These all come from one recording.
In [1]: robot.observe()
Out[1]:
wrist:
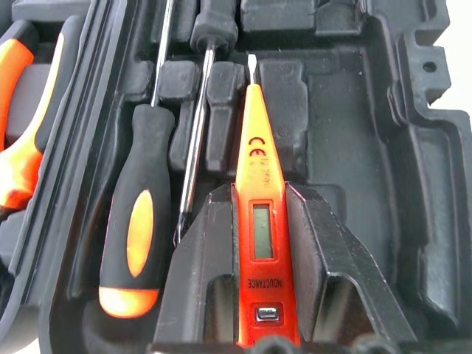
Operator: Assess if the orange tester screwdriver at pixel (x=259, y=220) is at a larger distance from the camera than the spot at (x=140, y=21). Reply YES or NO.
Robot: NO
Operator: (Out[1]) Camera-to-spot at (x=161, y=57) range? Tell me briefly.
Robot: Close to 0.139 m.
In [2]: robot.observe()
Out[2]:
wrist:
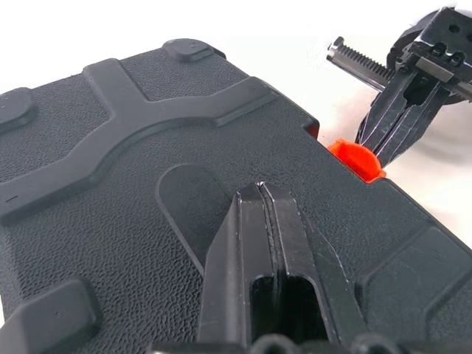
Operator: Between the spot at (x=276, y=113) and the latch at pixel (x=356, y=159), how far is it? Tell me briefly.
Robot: The distance is about 0.043 m.
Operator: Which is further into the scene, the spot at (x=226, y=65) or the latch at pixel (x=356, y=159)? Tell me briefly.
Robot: The spot at (x=226, y=65).
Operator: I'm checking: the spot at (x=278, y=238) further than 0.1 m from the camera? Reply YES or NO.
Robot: NO
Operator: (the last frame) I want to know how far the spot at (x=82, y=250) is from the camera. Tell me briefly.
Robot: 0.095 m, roughly.
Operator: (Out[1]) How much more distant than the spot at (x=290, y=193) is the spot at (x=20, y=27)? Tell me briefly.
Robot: Around 0.066 m deeper.
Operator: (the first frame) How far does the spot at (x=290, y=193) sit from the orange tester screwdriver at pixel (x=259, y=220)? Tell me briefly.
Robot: approx 0.013 m
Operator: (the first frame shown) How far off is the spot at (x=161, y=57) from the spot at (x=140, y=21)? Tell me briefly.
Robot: The distance is about 0.025 m.
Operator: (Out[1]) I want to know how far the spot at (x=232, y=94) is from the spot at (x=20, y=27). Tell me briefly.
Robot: My estimate is 0.127 m.
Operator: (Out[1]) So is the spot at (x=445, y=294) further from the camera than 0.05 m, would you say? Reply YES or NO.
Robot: YES
